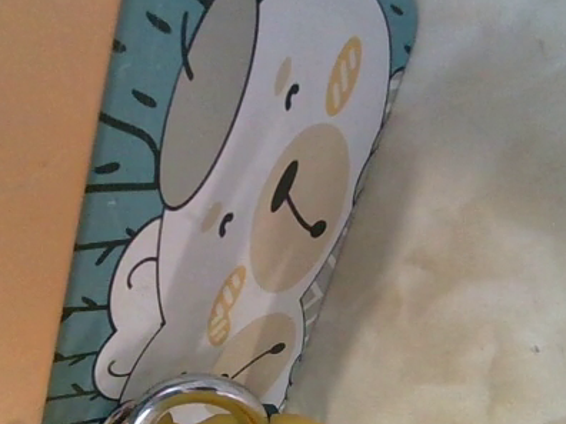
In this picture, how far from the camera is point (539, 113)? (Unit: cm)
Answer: 8.6 cm
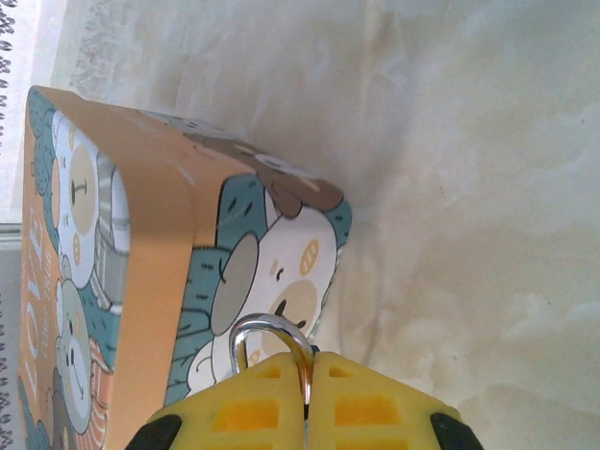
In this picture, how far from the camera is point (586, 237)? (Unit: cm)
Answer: 7.9 cm
